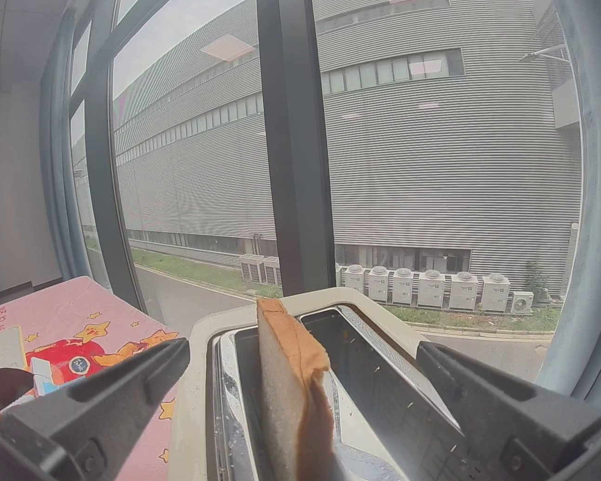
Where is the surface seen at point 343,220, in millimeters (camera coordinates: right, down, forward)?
(103, -47, 565)

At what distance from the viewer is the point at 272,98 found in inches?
18.55

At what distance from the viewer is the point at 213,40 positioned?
0.666 m

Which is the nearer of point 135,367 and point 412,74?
point 135,367

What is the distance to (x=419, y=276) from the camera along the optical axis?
0.513m

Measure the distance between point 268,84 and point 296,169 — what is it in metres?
0.203

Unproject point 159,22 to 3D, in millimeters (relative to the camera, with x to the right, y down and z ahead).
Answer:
(-674, -1015, 783)

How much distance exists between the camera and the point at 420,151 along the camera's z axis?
43.8 centimetres

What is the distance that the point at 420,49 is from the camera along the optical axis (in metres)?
0.374

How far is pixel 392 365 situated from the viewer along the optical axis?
10.6 centimetres

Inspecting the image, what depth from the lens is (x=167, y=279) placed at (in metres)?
1.188

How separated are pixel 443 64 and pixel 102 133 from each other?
177.4cm

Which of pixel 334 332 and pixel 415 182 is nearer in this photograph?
pixel 334 332

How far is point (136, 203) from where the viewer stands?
1203 millimetres

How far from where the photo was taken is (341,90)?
0.479 m

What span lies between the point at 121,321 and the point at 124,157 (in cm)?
117.5

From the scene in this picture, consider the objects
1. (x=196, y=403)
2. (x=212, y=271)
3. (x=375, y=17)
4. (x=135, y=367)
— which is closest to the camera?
(x=135, y=367)

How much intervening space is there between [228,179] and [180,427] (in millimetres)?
777

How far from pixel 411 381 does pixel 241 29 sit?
0.928 meters

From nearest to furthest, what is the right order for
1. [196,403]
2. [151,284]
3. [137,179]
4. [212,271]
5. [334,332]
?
[196,403]
[334,332]
[212,271]
[137,179]
[151,284]

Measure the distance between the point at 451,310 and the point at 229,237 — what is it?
71.6 cm

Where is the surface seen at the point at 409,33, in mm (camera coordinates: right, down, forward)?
(227, -426, 373)

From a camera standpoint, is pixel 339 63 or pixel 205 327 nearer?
pixel 205 327
